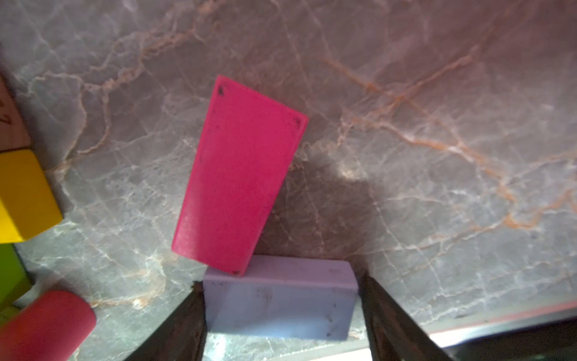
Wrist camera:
Operator: Estimate the distance from the camera to the pale blue block seen at (277, 304). Give it in cm. Reply in plain English.
Robot: In camera coordinates, the pale blue block seen at (277, 304) has a depth of 8.1cm.
Operator: Give the lateral move that would center the gripper on the pale blue block seen at (277, 304). Give it in cm. Reply in plain English.
Robot: Measured left/right from the fingertips, the pale blue block seen at (277, 304) sits 0.3cm left.
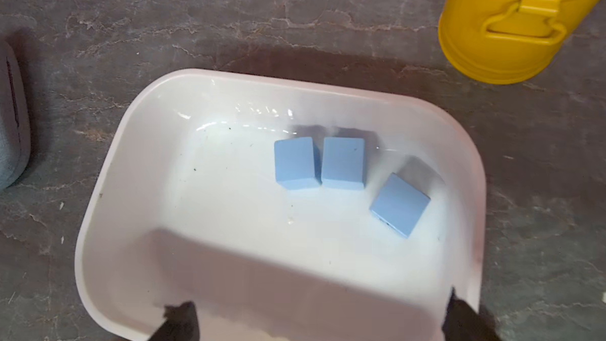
Operator: Estimate the distance from the camera to the white tray seen at (205, 253). Give it in cm. Reply in plain English.
Robot: In camera coordinates, the white tray seen at (205, 253) has a depth of 26.8cm.
Operator: Give the lateral move that would center the gripper on the white tray seen at (205, 253). Give it in cm. Reply in plain English.
Robot: Measured left/right from the fingertips, the white tray seen at (205, 253) sits 8.9cm left.
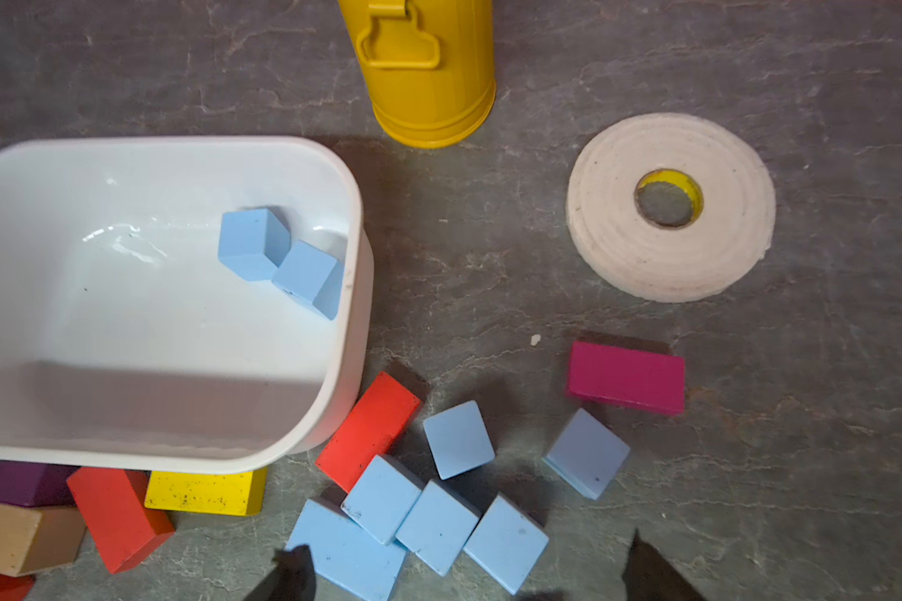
Operator: Estimate the distance from the camera to the red block seen at (368, 428). Give it in cm. Reply in plain English.
Robot: In camera coordinates, the red block seen at (368, 428) has a depth of 22.2cm.
Operator: Give the lateral move that would center the gripper on the red block seen at (368, 428). Give it in cm. Reply in plain English.
Robot: Measured left/right from the fingertips, the red block seen at (368, 428) sits 5.5cm left.
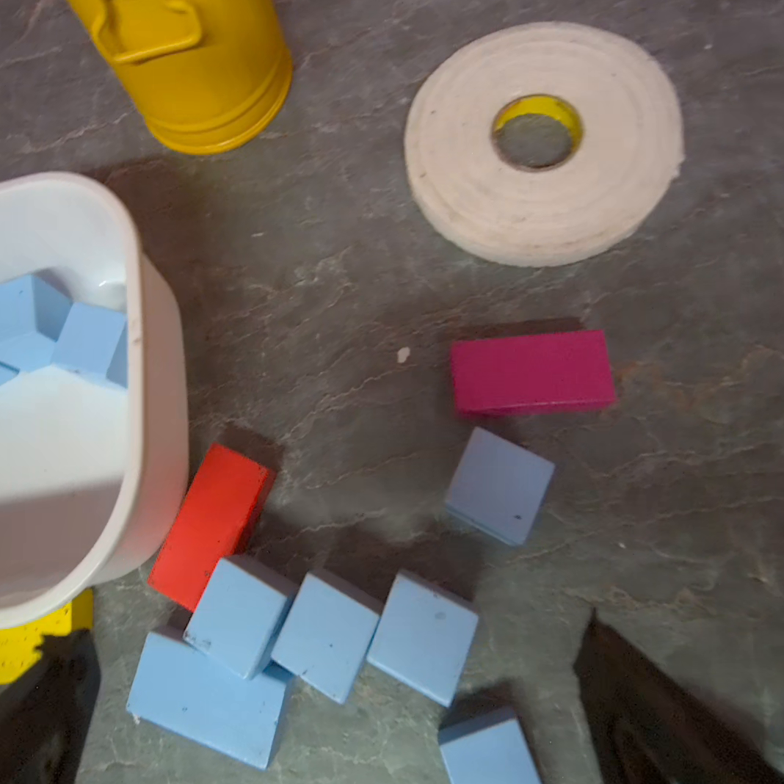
Operator: Estimate the distance from the camera to the red block seen at (211, 523). Give it in cm. Reply in plain English.
Robot: In camera coordinates, the red block seen at (211, 523) has a depth of 20.6cm.
Operator: Give the lateral move that would center the gripper on the red block seen at (211, 523). Give it in cm. Reply in plain English.
Robot: Measured left/right from the fingertips, the red block seen at (211, 523) sits 5.1cm left.
